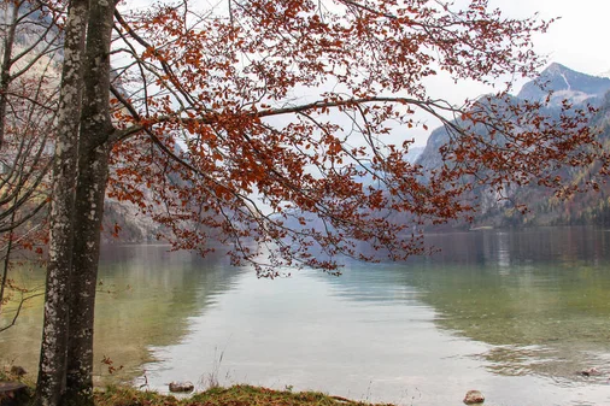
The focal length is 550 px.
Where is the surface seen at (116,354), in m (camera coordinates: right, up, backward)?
(-7.79, -6.27, -22.47)

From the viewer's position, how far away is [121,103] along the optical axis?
8.32 metres

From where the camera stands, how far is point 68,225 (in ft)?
20.7

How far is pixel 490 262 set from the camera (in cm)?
6821

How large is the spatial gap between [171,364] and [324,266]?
554 inches

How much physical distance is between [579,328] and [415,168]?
2367cm

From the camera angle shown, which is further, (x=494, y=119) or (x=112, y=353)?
(x=112, y=353)

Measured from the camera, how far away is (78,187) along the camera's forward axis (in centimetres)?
683

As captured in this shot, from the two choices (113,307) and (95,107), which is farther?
(113,307)

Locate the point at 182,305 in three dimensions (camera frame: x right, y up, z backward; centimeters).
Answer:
(-852, -713, -3801)

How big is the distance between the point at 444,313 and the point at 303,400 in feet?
79.4

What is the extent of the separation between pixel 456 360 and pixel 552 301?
1722 cm

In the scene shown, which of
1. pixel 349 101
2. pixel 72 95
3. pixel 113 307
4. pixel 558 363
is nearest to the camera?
pixel 72 95

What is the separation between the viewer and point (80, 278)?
6.75 metres

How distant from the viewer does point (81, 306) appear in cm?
674

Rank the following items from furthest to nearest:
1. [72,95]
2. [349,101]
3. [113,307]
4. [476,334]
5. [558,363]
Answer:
[113,307] > [476,334] > [558,363] > [349,101] > [72,95]

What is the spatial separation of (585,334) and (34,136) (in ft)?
81.2

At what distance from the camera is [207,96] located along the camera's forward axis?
7.14m

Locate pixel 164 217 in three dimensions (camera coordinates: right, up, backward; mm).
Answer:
(-2474, -255, -9605)

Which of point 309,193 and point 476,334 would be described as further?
point 476,334

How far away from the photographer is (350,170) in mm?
8063

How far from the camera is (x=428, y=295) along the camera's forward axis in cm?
4103

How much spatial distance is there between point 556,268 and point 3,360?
52.2m
